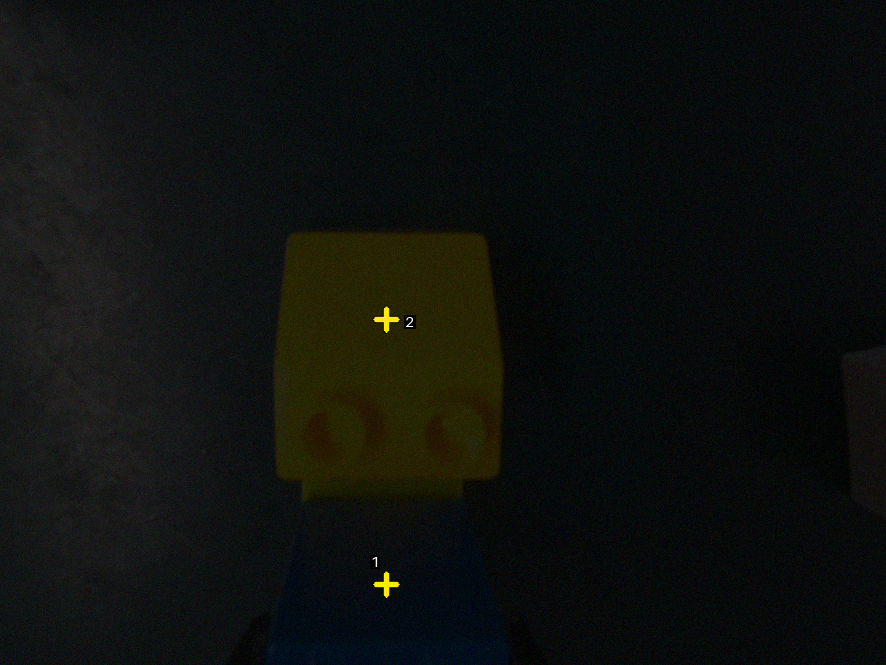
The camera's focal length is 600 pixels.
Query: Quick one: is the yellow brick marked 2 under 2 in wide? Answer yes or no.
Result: Yes.
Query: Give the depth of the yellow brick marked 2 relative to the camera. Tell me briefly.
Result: Maybe 4 in.
